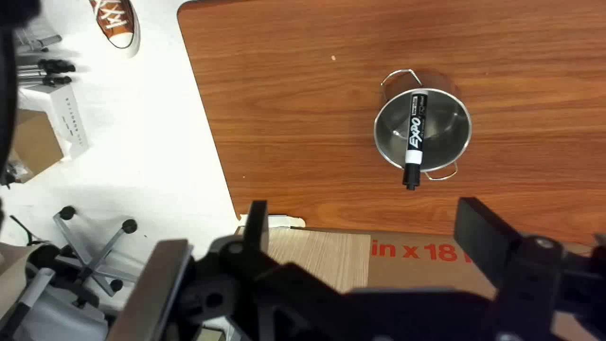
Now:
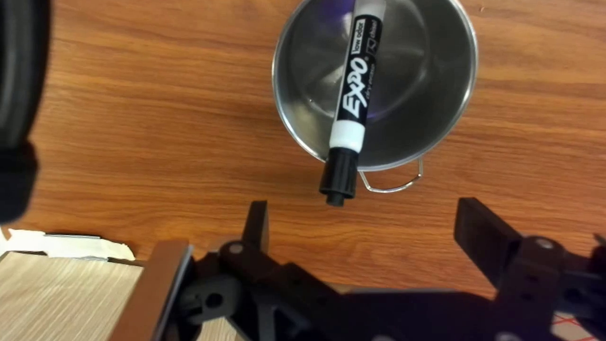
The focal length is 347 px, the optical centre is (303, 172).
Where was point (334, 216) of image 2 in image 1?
[418, 193]
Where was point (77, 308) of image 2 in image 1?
[282, 252]
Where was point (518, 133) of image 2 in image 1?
[528, 133]
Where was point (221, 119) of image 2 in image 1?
[347, 147]
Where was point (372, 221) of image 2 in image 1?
[443, 194]
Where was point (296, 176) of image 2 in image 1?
[392, 172]
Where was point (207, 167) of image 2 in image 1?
[341, 173]
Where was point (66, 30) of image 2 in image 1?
[266, 117]
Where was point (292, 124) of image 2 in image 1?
[384, 152]
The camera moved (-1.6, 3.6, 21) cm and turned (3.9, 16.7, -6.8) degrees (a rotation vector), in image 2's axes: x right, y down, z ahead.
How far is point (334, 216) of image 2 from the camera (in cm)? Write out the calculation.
Match in image 1: (418, 193)
Lens distortion: small
With the camera's turn undone = (418, 193) rotated by (-3.9, -16.7, 6.8) degrees = (309, 222)
Shift in x = 309 - 334 = -25 px
Pixels from centre = 309 - 303 = 6 px
Depth = (focal length * move right - pixels from centre * move ahead) / shift = (347 * (-1.6) - 6 * 21) / (-25) = (-555.2 - 126) / (-25) = -681.2 / (-25) = 27.2 cm
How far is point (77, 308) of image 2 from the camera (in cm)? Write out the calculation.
Match in image 1: (282, 252)
Lens distortion: small
With the camera's turn undone = (282, 252) rotated by (-3.9, -16.7, 6.8) degrees = (162, 274)
Shift in x = 162 - 77 = 85 px
Pixels from centre = 162 - 303 = -141 px
Depth = (focal length * move right - pixels from centre * move ahead) / shift = (347 * (-1.6) - (-141) * 21) / 85 = (-555.2 - (-2961)) / 85 = 2405.8 / 85 = 28.3 cm
